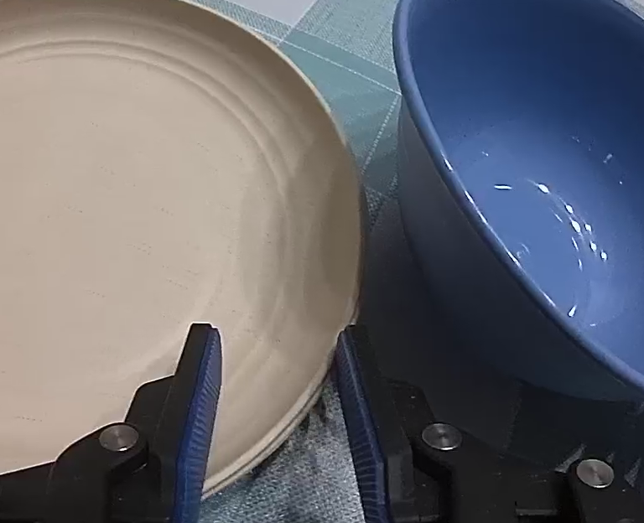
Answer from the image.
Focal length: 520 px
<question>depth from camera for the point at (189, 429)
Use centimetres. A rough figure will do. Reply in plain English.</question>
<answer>The z-distance from the camera to the point at (189, 429) is 8 centimetres.</answer>
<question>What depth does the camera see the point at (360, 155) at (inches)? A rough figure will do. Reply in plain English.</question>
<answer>The depth of the point at (360, 155) is 8 inches.</answer>
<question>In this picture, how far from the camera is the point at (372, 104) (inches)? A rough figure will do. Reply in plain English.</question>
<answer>The range from the camera to the point at (372, 104) is 9 inches.</answer>
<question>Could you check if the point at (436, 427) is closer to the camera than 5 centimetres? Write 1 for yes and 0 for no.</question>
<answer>0</answer>
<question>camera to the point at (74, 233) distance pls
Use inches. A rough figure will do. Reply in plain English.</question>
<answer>The point at (74, 233) is at a depth of 6 inches.</answer>
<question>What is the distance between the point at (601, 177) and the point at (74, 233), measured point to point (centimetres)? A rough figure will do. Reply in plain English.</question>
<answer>Taking depth into account, the point at (601, 177) and the point at (74, 233) are 21 centimetres apart.</answer>
